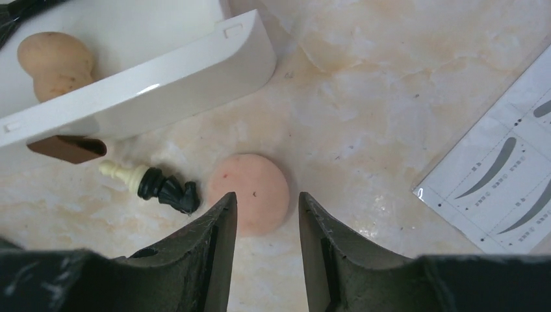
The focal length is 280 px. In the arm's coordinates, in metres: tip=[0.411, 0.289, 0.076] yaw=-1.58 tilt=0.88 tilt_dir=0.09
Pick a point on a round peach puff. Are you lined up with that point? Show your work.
Round peach puff: pixel (256, 174)
Spot straight below the gripper: (278, 187)
Offset right in the picture ≈ -0.015 m
Offset up in the picture ≈ 0.010 m
Picture right, in the arm's axes = (cos(yaw), sin(yaw)) = (cos(-1.58), sin(-1.58)) = (-0.009, -1.000)
Picture up, in the arm's axes = (-sin(yaw), cos(yaw)) = (1.000, -0.009)
Move = offset right × picture right + offset up × picture up = -0.015 × (-0.009, -1.000) + 0.010 × (1.000, -0.009) = (0.010, 0.015) m
Goal = tip + move = (0.411, 0.289) + (0.010, 0.015) = (0.421, 0.304) m
Distance to move = √(0.010² + 0.015²) = 0.018 m
Lined up (within 0.02 m)? 0.018 < 0.02, so yes
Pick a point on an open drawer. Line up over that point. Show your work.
Open drawer: pixel (149, 91)
Spot straight below the gripper: (278, 187)
Offset right in the picture ≈ -0.052 m
Offset up in the picture ≈ 0.052 m
Picture right, in the arm's axes = (cos(yaw), sin(yaw)) = (cos(-1.58), sin(-1.58)) = (-0.009, -1.000)
Picture up, in the arm's axes = (-sin(yaw), cos(yaw)) = (1.000, -0.009)
Move = offset right × picture right + offset up × picture up = -0.052 × (-0.009, -1.000) + 0.052 × (1.000, -0.009) = (0.052, 0.052) m
Goal = tip + move = (0.411, 0.289) + (0.052, 0.052) = (0.463, 0.341) m
Distance to move = √(0.052² + 0.052²) = 0.074 m
Lined up already (within 0.02 m)? 0.074 ≥ 0.02, so no
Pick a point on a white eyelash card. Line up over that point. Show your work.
White eyelash card: pixel (500, 182)
Spot straight below the gripper: (278, 187)
Offset right in the picture ≈ 0.147 m
Offset up in the picture ≈ 0.005 m
Picture right, in the arm's axes = (cos(yaw), sin(yaw)) = (cos(-1.58), sin(-1.58)) = (-0.009, -1.000)
Picture up, in the arm's axes = (-sin(yaw), cos(yaw)) = (1.000, -0.009)
Move = offset right × picture right + offset up × picture up = 0.147 × (-0.009, -1.000) + 0.005 × (1.000, -0.009) = (0.004, -0.147) m
Goal = tip + move = (0.411, 0.289) + (0.004, -0.147) = (0.415, 0.142) m
Distance to move = √(0.004² + (-0.147)²) = 0.147 m
Lined up already (within 0.02 m)? 0.147 ≥ 0.02, so no
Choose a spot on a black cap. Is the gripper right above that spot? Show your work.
Black cap: pixel (153, 185)
Spot straight below the gripper: (278, 187)
Offset right in the picture ≈ -0.086 m
Offset up in the picture ≈ 0.002 m
Picture right, in the arm's axes = (cos(yaw), sin(yaw)) = (cos(-1.58), sin(-1.58)) = (-0.009, -1.000)
Picture up, in the arm's axes = (-sin(yaw), cos(yaw)) = (1.000, -0.009)
Move = offset right × picture right + offset up × picture up = -0.086 × (-0.009, -1.000) + 0.002 × (1.000, -0.009) = (0.003, 0.086) m
Goal = tip + move = (0.411, 0.289) + (0.003, 0.086) = (0.414, 0.375) m
Distance to move = √(0.003² + 0.086²) = 0.086 m
Lined up (within 0.02 m)? 0.086 ≥ 0.02, so no
